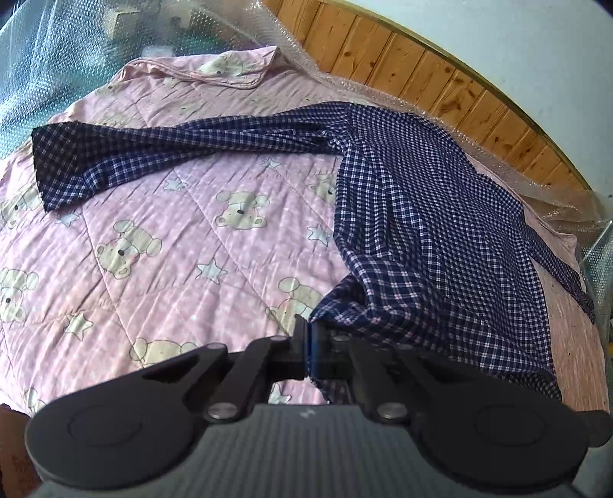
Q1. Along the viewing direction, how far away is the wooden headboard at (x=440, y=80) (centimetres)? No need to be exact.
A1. Around 53 centimetres.

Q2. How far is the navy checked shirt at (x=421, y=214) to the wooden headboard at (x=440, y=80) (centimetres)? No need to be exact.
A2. Close to 42 centimetres.

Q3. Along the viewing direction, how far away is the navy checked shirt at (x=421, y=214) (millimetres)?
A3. The depth is 397 millimetres.

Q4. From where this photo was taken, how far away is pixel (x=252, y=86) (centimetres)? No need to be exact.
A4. About 46 centimetres from the camera.

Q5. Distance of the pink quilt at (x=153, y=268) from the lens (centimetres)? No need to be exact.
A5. Around 22 centimetres.

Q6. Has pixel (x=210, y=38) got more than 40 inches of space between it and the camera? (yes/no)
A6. No

